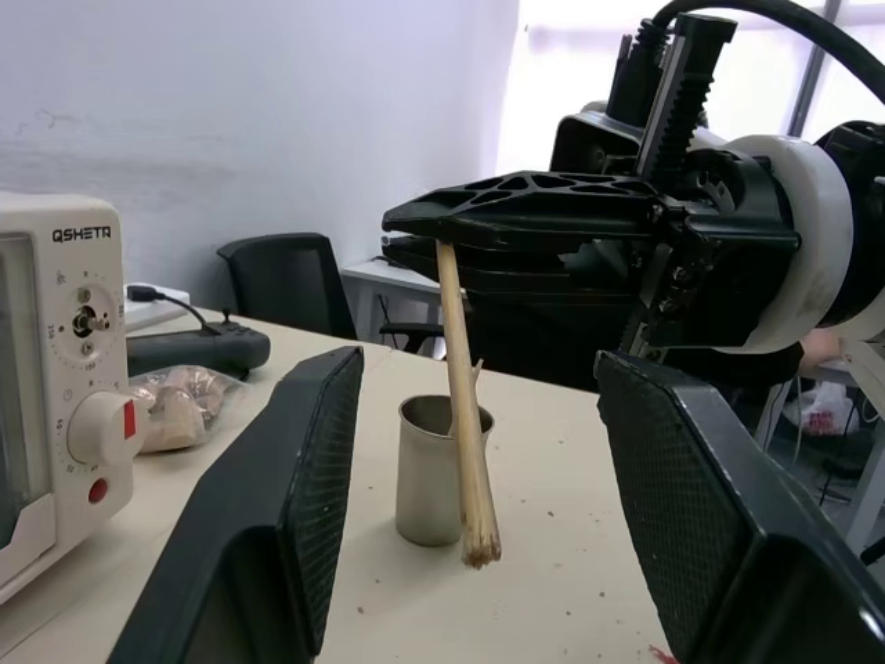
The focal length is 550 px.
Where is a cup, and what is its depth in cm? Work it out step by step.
Location: (433, 471)
Edges: (428, 396), (428, 545)
Apparent span = 545 - 396 = 149 px
Real span ~ 10.4 cm
Depth = focal length * real span / apparent span = 550 * 10.4 / 149 = 38.4 cm
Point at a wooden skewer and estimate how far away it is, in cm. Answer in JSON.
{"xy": [465, 422], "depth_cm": 9.5}
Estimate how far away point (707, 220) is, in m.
0.132
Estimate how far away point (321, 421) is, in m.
0.073
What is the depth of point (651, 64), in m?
0.177
